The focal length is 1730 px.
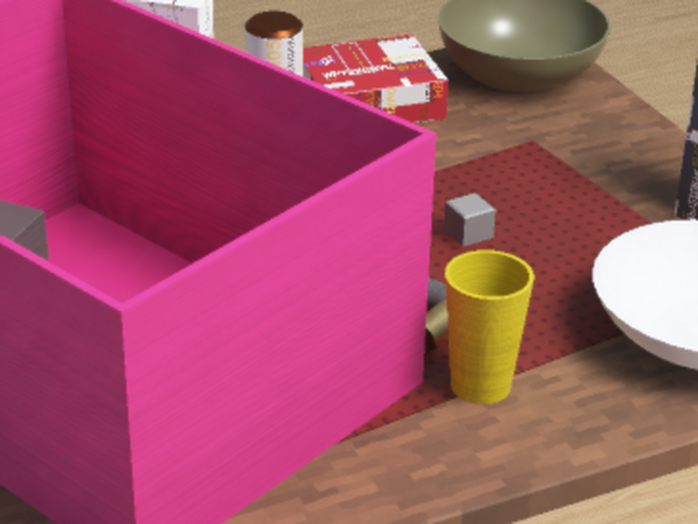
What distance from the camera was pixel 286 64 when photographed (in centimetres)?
157.4

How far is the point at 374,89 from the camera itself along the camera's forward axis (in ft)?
5.46

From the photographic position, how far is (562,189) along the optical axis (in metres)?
1.60

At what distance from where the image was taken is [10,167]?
1472 mm

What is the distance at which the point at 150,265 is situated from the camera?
1.47 m

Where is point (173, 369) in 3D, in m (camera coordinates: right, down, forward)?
(-0.111, 0.068, 1.095)

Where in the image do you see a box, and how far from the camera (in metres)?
[382, 75], 1.688 metres

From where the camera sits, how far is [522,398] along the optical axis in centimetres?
133.4

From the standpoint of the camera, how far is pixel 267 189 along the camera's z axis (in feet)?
4.48

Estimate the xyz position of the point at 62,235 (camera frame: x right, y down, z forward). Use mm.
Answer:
(-251, -24, 1509)

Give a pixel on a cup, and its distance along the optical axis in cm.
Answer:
(486, 323), 127.3 cm

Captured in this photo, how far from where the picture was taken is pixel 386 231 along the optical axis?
1.22 meters

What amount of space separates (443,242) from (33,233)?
357 millimetres
